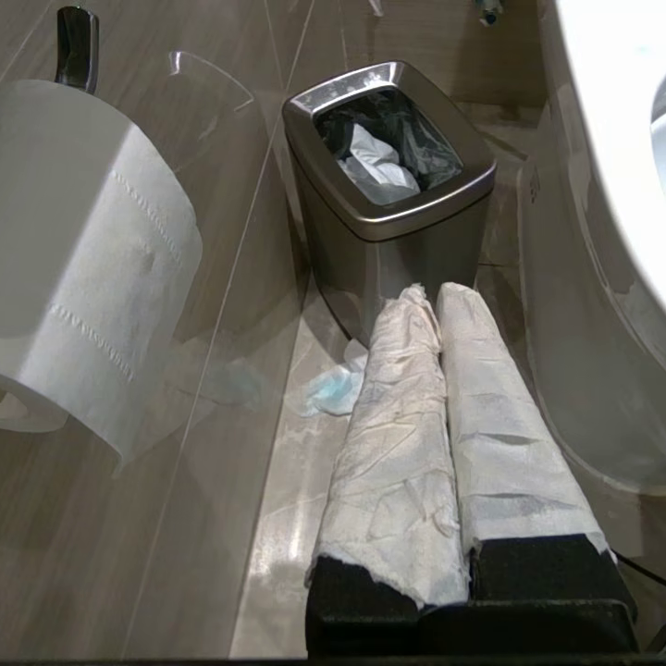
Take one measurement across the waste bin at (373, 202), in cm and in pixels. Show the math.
True size: about 23.1 cm
Endpoints: (306, 225), (494, 163)
Size in pixels = sqrt((494 - 306)^2 + (225 - 163)^2) = 198 px
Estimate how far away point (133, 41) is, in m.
0.38
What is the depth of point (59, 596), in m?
0.37
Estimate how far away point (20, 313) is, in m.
0.18
